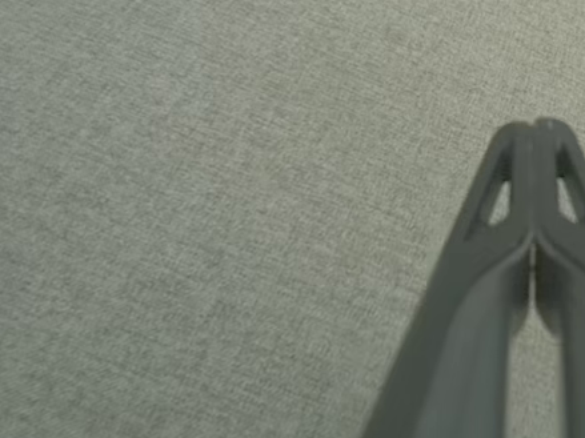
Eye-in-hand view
I want to know how far the point at (36, 209) is from the camera. Around 19.8 cm.
I want to know how far the point at (149, 16) is from the camera. Around 22.9 cm.
I want to know how far the point at (293, 95) is from the camera. Around 21.5 cm.
I want to know how far the point at (172, 358) is from the camera. Around 18.5 cm.
I want to know how far the point at (568, 85) is from the camera. Around 22.0 cm.
I want to know how far the point at (305, 292) is from the camera. Around 18.9 cm.
Give me the direct distance from the point at (172, 358) to the point at (325, 24). Looks like 11.7 cm.
